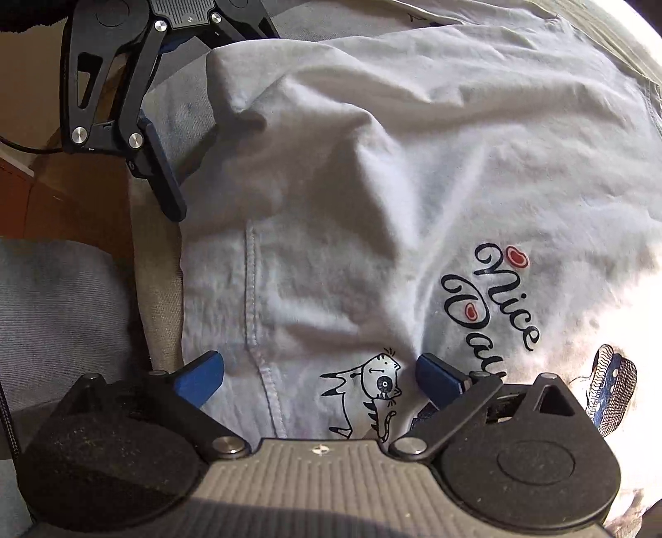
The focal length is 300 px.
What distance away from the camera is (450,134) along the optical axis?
16.9 cm

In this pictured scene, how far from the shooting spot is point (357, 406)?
0.149 m

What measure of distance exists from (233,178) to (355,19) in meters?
0.207

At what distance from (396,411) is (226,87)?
0.200 meters

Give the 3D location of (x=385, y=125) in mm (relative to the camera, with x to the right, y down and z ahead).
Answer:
(42, -101, 177)

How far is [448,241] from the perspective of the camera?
0.156m

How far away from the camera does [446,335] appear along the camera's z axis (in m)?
0.147

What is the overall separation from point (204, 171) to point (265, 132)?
64 mm

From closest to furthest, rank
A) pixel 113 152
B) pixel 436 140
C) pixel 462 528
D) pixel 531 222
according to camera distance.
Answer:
pixel 462 528
pixel 113 152
pixel 531 222
pixel 436 140

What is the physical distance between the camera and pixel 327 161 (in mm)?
170

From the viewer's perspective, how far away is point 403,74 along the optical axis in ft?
0.568

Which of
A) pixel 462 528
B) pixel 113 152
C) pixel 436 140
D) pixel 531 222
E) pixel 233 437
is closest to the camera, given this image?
pixel 462 528

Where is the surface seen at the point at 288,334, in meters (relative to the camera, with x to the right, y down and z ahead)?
(-0.017, 0.028, 0.165)

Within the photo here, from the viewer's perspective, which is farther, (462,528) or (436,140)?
(436,140)

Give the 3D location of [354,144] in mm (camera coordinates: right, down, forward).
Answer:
(19, -77, 159)

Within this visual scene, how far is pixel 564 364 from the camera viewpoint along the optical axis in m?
0.124

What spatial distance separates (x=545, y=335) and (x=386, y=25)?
0.279m

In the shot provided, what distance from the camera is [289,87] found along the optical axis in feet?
0.487

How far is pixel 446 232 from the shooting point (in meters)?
0.157

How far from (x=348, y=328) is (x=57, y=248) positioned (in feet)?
0.836

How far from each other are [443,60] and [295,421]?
0.897ft

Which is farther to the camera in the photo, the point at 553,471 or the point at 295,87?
the point at 295,87

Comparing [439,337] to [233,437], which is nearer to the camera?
[233,437]
